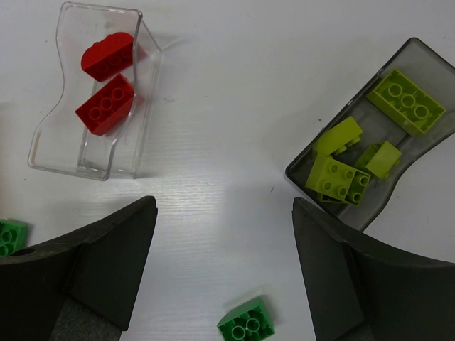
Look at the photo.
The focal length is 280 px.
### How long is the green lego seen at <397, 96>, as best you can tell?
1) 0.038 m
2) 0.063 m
2) 0.063 m

